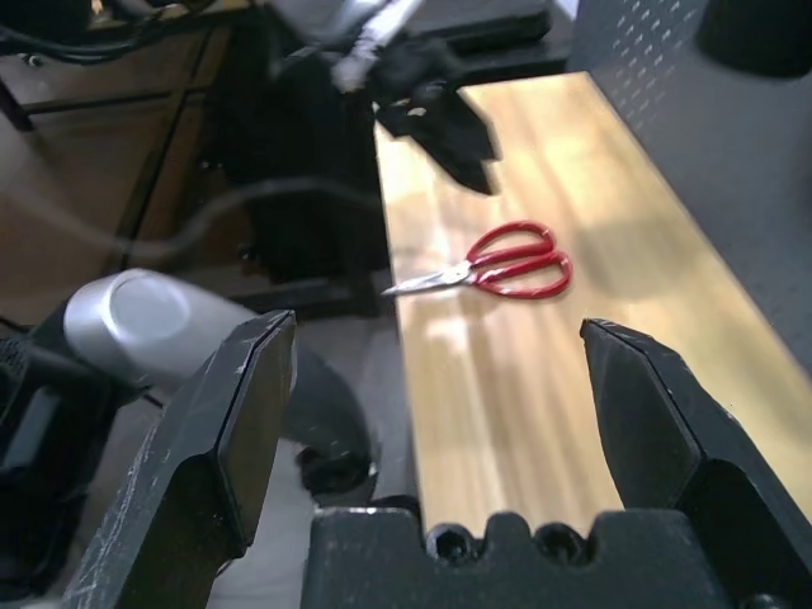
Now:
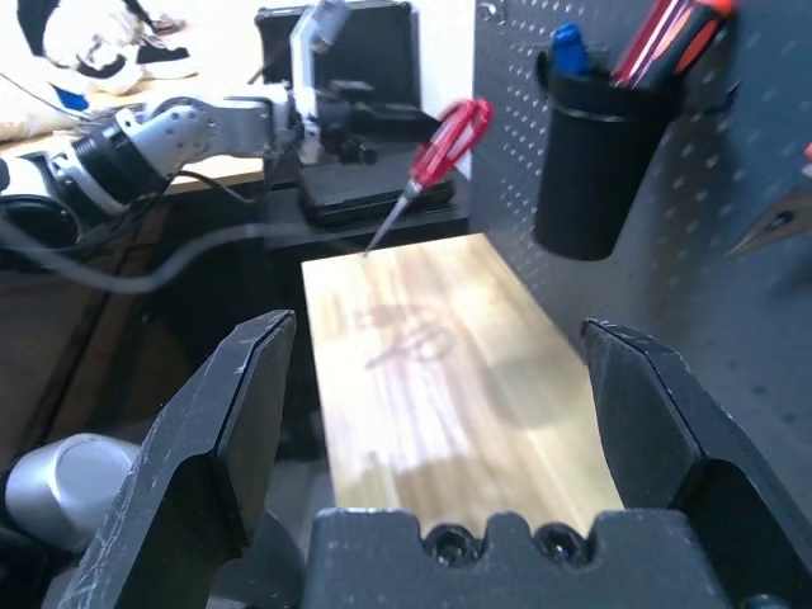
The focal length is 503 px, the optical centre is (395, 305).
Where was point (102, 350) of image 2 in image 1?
[166, 198]
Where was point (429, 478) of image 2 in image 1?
[507, 347]
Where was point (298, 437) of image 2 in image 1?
[358, 294]
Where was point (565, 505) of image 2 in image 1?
hidden
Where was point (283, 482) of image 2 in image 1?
[342, 337]
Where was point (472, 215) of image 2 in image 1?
[573, 54]
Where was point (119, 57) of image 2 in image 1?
out of view
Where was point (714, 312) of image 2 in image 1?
out of view
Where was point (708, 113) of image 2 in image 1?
out of view
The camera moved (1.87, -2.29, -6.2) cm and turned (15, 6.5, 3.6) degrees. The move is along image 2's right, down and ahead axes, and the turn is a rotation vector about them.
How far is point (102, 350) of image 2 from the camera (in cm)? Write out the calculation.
In image 1: (166, 198)
Lens distortion: small
With the camera's turn undone = (166, 198) rotated by (-15, -6.5, -3.6) degrees = (95, 346)
Shift in x = 95 − 102 = -7 px, too small to triangulate
Depth ≈ 154.4 cm
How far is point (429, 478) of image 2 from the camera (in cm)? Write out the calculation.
In image 1: (507, 347)
Lens distortion: small
With the camera's turn undone = (507, 347) rotated by (-15, -6.5, -3.6) degrees = (459, 478)
Shift in x = 459 − 429 = 30 px
Pixels from centre = 459 − 395 = 64 px
Depth = (focal length × move right − pixels from centre × move ahead) ÷ shift = (503 × 1.87 − 64 × (-6.2)) ÷ 30 = (940.61 − (-396.8)) ÷ 30 = 1337.41 ÷ 30 = 44.6 cm
